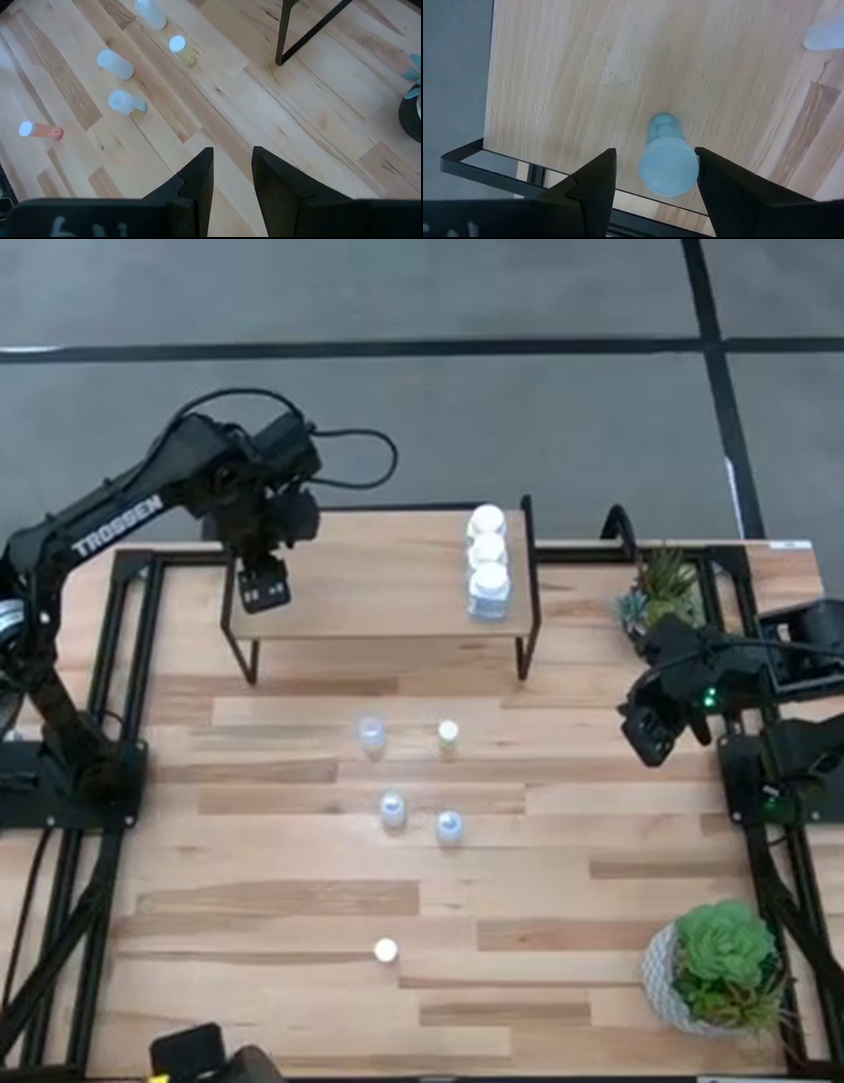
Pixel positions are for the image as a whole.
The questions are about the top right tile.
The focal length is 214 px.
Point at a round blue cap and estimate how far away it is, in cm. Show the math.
Location: (668, 161)
Endpoints: (640, 166), (698, 166)
Span in pixels = 698 - 640 = 58 px
Physical span ≈ 2.5 cm
Distance = focal length * physical span / span in pixels = 214 * 2.5 / 58 = 9.2 cm
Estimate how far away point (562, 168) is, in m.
0.17
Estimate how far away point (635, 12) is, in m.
0.13
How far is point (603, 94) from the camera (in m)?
0.15
